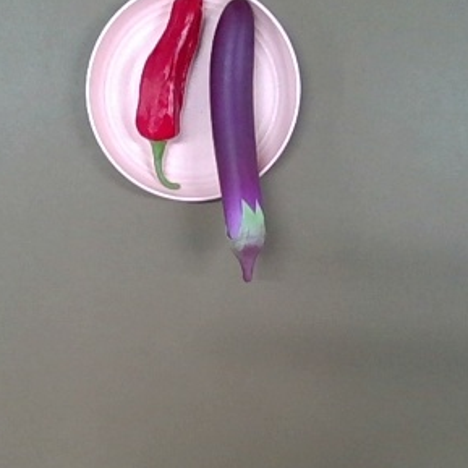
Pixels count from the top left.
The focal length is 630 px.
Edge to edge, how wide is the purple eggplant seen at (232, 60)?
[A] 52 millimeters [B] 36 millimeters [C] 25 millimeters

B

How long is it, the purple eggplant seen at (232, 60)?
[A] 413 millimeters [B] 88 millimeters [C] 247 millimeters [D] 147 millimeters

C

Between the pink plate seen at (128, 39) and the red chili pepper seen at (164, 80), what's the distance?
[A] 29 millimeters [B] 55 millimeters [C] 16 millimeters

B

